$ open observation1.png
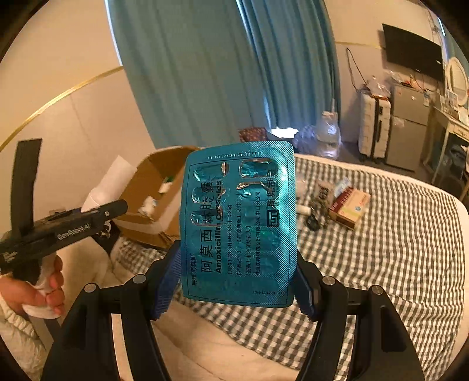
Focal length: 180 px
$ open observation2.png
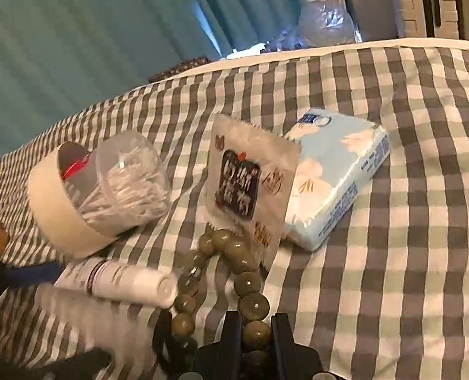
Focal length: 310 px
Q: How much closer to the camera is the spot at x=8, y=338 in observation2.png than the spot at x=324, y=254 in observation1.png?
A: 126mm
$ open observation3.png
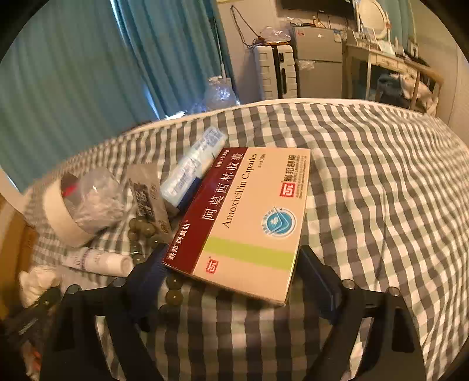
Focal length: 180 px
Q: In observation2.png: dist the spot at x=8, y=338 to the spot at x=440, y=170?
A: 358mm
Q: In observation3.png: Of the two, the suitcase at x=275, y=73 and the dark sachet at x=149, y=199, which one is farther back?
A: the suitcase
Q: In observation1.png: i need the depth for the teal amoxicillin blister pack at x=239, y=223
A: 93mm
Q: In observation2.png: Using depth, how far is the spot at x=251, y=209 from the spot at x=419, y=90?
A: 120mm
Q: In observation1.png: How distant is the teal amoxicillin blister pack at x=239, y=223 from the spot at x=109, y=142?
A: 935mm
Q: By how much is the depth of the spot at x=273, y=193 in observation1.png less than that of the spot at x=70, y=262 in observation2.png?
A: 118mm
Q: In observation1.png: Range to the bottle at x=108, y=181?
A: 175mm
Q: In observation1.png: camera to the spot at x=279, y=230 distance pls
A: 88mm
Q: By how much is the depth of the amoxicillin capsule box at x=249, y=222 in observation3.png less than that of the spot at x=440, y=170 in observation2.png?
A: 29mm
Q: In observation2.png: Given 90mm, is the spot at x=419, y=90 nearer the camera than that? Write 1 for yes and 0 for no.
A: 0
